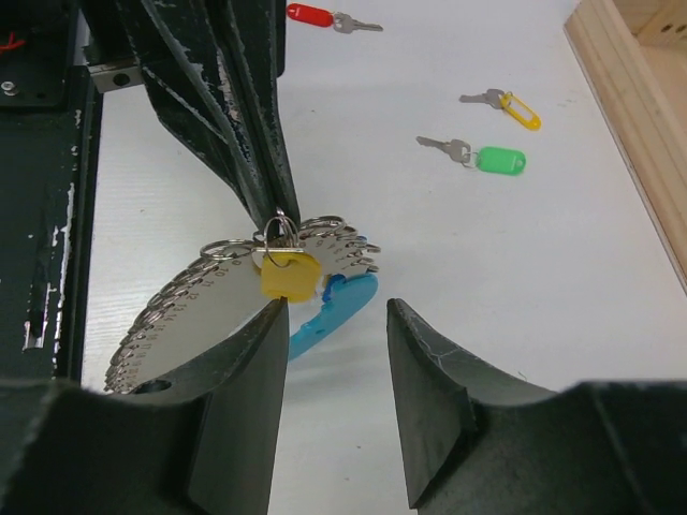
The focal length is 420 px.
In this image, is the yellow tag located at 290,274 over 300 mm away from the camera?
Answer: No.
